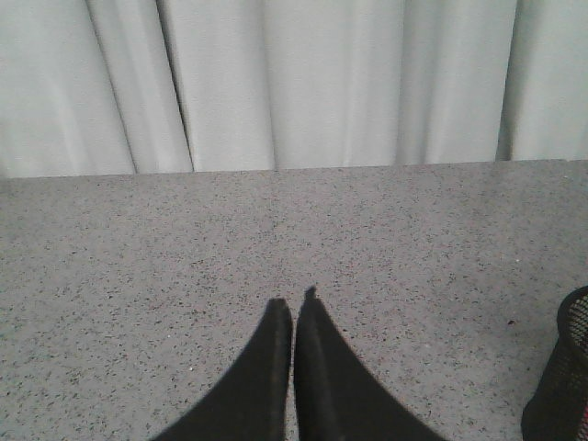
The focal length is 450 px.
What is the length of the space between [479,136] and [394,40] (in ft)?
0.579

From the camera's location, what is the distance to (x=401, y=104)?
0.560 meters

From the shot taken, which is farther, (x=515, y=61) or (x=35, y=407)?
(x=515, y=61)

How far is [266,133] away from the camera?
56.2 cm

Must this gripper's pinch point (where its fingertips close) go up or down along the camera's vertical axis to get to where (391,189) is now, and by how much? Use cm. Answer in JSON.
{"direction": "up", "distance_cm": 4.8}

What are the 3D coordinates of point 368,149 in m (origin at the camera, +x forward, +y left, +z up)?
(0.578, -0.095, 0.068)

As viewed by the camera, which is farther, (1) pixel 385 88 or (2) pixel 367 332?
(1) pixel 385 88

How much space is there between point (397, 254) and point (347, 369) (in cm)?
37.1

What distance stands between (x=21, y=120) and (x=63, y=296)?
0.261 m

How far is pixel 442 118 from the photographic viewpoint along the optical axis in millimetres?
564

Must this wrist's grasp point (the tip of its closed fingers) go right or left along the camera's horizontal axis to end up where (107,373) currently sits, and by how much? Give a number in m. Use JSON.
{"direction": "left", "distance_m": 0.134}

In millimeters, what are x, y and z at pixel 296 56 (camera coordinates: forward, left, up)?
(534, -2, 171)

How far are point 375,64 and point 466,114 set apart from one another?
138 millimetres

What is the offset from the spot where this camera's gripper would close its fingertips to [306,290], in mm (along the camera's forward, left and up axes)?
(280, -11, -44)

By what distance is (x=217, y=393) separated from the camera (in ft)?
0.235

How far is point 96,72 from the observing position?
50.6 centimetres

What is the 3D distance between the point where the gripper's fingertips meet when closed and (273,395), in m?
0.045

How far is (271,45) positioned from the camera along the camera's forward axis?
1.743 ft

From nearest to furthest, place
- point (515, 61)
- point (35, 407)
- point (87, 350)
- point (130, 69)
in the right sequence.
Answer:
point (35, 407) → point (87, 350) → point (130, 69) → point (515, 61)

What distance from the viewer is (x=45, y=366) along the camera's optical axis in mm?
334

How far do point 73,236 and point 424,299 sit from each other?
1.147 ft

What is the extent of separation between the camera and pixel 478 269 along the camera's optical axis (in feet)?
1.373

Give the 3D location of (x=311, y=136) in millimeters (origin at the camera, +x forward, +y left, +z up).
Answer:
(582, -22, 85)

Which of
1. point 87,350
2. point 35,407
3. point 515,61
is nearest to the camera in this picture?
point 35,407

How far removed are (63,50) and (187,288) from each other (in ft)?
0.981

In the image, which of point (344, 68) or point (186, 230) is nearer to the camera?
point (186, 230)

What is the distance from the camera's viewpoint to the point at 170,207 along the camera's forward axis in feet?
1.675
